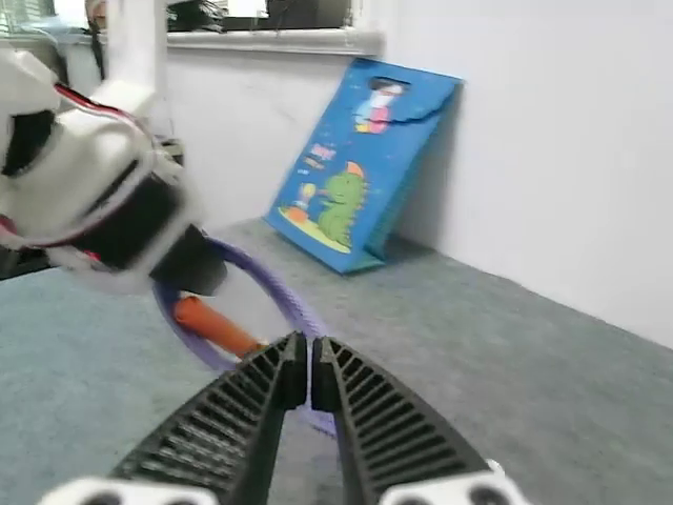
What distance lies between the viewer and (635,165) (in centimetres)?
44.0

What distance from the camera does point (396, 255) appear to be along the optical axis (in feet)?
2.074

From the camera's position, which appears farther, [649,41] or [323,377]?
[649,41]

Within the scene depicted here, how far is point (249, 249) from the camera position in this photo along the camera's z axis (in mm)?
641

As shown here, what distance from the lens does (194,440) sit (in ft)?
0.284

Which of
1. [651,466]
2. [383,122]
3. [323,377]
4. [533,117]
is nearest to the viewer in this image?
[323,377]

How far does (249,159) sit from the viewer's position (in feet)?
3.222

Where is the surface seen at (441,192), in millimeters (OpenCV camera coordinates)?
(122, -80, 617)

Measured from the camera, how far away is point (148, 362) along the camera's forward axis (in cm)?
42.5

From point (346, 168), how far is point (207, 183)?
0.649m

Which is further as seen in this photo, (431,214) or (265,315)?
(431,214)

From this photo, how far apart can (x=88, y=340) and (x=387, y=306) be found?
0.297 m

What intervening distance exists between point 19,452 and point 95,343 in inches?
5.12

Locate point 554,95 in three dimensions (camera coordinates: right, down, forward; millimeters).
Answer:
(210, -160, 482)

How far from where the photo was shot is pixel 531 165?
51.7 cm

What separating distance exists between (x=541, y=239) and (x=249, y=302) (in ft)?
1.083

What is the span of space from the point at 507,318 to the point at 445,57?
1.031 ft

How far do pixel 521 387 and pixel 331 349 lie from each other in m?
0.327

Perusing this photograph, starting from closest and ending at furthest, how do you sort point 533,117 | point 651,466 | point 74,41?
point 651,466 < point 533,117 < point 74,41

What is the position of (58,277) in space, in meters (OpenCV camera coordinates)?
(-0.344, 0.029, 0.567)

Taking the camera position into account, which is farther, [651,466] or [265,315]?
[265,315]

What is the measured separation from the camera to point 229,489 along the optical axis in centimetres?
7.5

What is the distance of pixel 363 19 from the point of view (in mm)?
652
